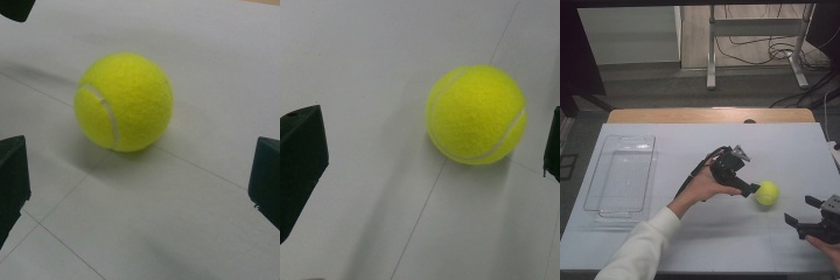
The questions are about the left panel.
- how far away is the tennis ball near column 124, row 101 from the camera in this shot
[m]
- 0.152 m
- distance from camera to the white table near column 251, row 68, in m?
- 0.255 m
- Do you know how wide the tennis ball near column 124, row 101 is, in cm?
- 6.3 cm
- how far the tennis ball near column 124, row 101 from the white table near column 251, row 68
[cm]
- 17.0 cm
